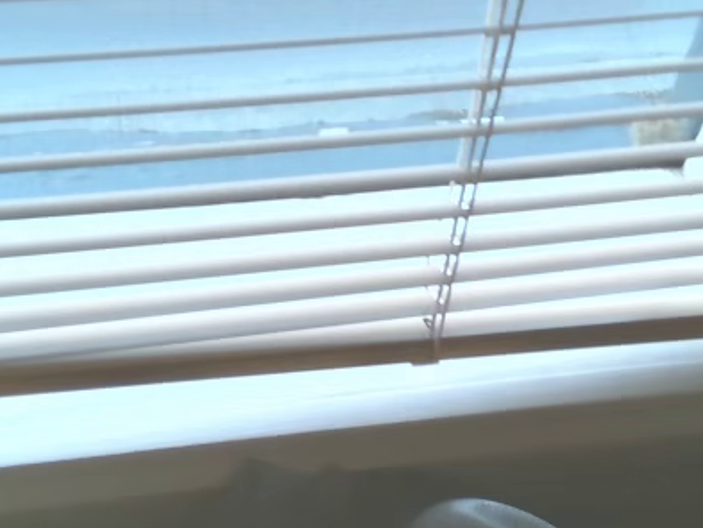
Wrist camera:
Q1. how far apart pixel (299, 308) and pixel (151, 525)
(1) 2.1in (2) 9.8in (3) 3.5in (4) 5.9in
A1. 4

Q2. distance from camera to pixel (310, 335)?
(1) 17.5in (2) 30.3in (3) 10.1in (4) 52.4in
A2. 1

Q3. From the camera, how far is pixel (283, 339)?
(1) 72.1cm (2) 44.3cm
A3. 2

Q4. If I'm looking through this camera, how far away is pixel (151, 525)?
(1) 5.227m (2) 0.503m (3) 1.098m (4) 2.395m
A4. 2

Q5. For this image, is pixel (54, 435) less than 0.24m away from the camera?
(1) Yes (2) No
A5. 2

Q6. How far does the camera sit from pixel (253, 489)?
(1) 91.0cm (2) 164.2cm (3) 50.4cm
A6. 3

